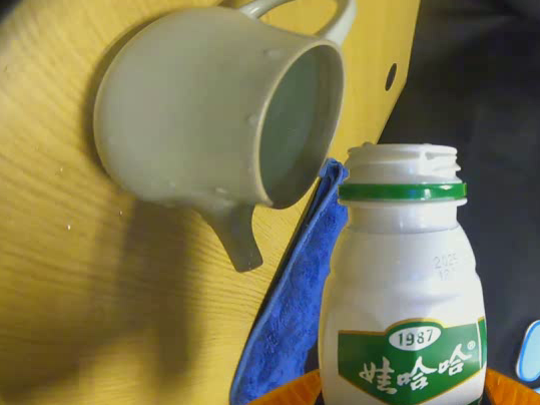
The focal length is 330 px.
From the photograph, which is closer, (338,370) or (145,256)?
(338,370)

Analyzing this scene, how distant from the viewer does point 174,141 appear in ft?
0.328

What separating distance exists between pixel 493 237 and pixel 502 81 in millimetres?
369

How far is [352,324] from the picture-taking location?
0.078 meters

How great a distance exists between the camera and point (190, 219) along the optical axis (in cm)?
19.3

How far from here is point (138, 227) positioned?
0.155 metres

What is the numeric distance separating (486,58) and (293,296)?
61.2 centimetres

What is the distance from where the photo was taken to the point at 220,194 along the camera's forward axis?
0.106 metres

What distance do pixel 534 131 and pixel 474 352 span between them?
2.081 ft

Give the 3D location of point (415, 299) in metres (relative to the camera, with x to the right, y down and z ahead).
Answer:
(0.035, 0.028, 0.070)

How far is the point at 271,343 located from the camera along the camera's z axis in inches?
11.89

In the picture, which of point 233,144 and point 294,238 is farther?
point 294,238

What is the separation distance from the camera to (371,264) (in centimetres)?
8.0

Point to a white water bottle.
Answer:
(401,335)

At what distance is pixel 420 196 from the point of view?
7.5cm

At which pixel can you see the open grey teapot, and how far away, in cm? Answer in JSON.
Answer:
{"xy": [209, 119], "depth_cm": 9.3}

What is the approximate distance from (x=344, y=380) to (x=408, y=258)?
0.155ft

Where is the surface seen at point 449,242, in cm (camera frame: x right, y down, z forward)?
(4.7, 1.2, 7.4)

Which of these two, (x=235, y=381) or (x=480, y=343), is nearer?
(x=480, y=343)

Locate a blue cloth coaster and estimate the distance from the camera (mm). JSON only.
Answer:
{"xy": [290, 304], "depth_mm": 318}
